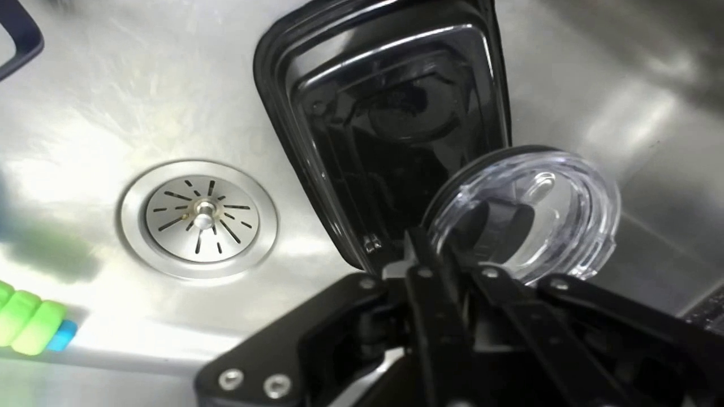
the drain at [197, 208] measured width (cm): 10.8
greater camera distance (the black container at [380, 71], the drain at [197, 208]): drain
